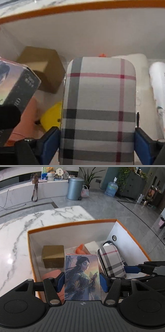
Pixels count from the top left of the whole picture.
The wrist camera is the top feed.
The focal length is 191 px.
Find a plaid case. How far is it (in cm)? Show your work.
Pixel: (98, 118)
Edge pixels: (61, 115), (135, 119)
Span in the image = √((135 − 61)² + (119 − 115)²) = 74 px
True span ≈ 5.4 cm
Distance = focal length × true span ÷ span in the image = 191 × 5.4 ÷ 74 = 13.9 cm
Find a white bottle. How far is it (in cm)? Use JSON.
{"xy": [163, 98], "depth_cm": 20.1}
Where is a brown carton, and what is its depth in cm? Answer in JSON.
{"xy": [43, 65], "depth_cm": 25.4}
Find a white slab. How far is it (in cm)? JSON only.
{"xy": [141, 78], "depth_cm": 25.2}
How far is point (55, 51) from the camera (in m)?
0.268
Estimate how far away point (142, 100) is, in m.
0.232
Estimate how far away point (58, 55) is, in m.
0.303
